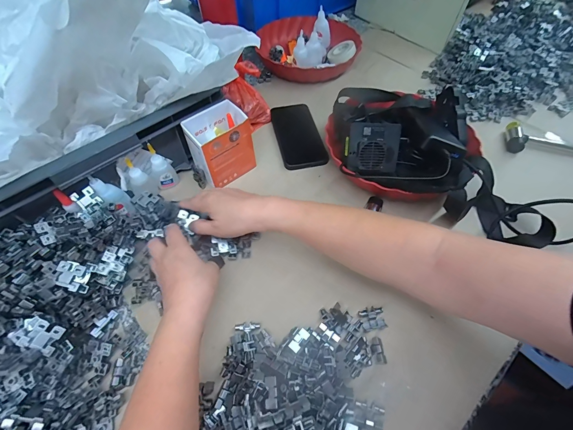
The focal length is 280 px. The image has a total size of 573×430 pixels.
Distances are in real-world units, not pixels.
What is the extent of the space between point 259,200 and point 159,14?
0.251m

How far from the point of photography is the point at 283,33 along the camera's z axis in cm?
72.6

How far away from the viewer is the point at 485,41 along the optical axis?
653 millimetres

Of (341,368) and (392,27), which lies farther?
(392,27)

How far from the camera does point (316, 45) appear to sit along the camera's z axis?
0.619 m

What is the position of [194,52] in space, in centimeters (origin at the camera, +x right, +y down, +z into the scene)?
(-12.7, -22.5, 39.5)

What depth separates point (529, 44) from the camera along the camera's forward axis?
659 mm

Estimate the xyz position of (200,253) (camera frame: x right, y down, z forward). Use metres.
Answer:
(-0.120, 0.054, 0.398)

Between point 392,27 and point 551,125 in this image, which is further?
point 392,27

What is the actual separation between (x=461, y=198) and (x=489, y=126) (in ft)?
0.953

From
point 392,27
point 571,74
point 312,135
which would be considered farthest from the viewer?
point 392,27

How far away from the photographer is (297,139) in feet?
1.684

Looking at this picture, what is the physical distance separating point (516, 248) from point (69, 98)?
1.761 ft

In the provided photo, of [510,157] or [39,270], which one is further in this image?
[510,157]

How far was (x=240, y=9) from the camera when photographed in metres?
0.730

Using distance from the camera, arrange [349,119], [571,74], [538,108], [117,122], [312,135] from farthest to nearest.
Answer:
1. [571,74]
2. [538,108]
3. [312,135]
4. [349,119]
5. [117,122]

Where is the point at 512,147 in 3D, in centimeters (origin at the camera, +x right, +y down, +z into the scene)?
(40.3, -12.0, 50.7)

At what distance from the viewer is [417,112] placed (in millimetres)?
462

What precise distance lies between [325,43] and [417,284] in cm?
64.0

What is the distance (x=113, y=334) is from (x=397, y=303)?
35.2 centimetres

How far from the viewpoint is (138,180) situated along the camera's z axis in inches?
16.38

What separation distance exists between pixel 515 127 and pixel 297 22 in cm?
56.5

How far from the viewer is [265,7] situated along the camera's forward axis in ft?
2.347
